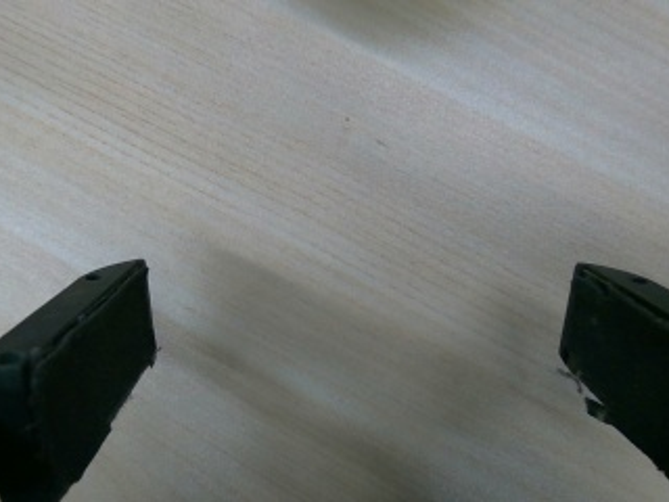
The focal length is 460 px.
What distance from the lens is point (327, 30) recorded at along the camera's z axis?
11.6 centimetres

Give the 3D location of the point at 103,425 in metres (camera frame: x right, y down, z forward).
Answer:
(-0.037, 0.028, 0.072)

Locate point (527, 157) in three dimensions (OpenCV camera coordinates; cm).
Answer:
(4.8, -2.3, 11.4)

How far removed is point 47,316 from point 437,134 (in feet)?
0.30

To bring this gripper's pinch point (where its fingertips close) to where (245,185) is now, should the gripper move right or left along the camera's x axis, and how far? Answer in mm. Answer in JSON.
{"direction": "left", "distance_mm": 27}

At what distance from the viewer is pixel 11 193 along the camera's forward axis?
0.12 metres

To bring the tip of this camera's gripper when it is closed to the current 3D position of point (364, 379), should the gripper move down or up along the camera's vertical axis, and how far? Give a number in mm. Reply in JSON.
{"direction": "down", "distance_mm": 26}

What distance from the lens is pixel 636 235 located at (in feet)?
0.37

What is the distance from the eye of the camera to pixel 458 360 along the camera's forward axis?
0.11 m

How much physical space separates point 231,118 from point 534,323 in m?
0.09

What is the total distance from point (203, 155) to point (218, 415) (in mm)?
66

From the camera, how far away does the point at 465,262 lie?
0.11m

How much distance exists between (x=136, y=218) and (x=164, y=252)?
0.01 meters

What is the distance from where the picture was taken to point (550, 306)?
0.11 meters

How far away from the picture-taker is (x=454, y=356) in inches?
4.47

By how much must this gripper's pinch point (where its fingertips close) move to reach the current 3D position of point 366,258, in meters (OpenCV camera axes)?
(0.004, -0.005, 0.002)

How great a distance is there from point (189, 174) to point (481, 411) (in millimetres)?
94

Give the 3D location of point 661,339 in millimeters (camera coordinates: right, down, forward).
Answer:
(48, 13, 69)

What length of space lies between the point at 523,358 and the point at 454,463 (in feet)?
0.10

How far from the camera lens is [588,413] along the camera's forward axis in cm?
11.3

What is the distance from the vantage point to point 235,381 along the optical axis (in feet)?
0.37

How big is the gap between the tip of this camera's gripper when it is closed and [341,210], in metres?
0.02
